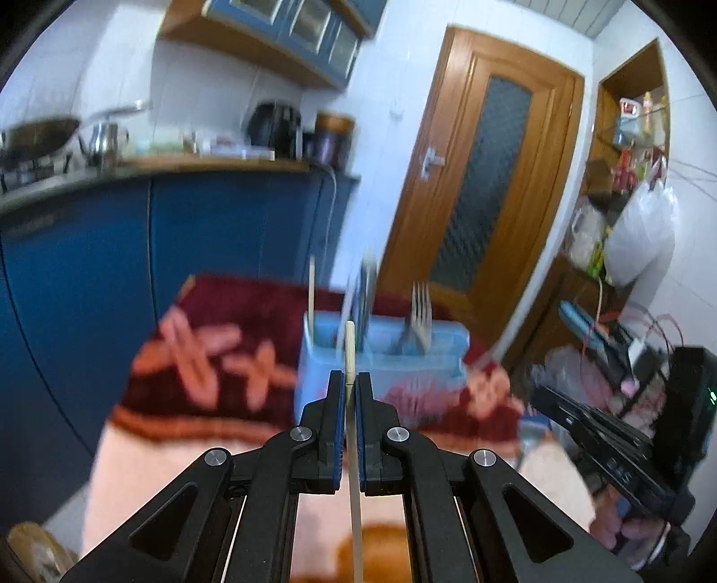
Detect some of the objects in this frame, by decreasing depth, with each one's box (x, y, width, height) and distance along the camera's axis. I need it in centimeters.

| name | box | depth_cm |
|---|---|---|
| blue cabinet | [300, 174, 58, 113] | 138.7 |
| wooden door | [379, 27, 204, 316] | 123.4 |
| black kitchen appliance | [246, 102, 56, 57] | 97.1 |
| blue cabinet | [150, 172, 169, 144] | 83.7 |
| metal fork | [410, 283, 22, 72] | 29.0 |
| light blue utensil holder | [294, 312, 176, 110] | 25.7 |

